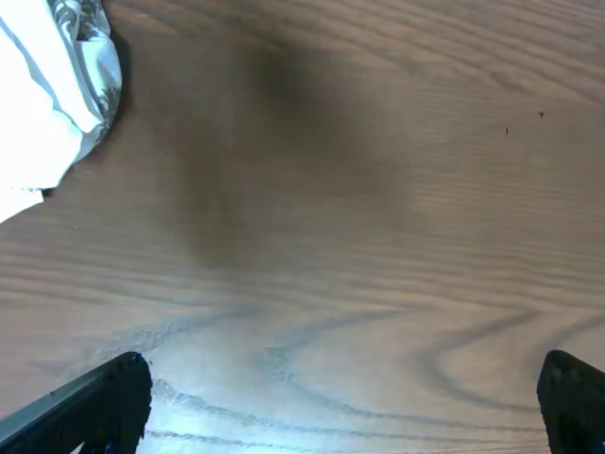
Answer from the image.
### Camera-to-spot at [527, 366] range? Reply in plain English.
29.9 centimetres from the camera.

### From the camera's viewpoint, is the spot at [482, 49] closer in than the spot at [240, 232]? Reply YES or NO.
NO.

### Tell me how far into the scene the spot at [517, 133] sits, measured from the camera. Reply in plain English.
31.8 centimetres.

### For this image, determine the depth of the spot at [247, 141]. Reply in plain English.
The depth is 28.3 centimetres.

